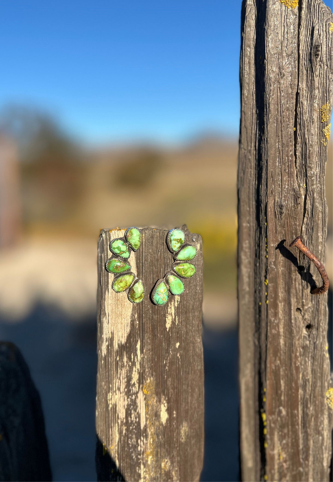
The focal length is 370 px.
Query: Is the turquoise earring at <176, 268> less than 0.2 m out from the lens? Yes or no?
Result: No
Query: Say the depth of the rusty bent nail. Measure in meters.
Result: 0.275 m
Query: What's the z-distance of the point at <138, 394> from the camera in meters?
Result: 0.302 m
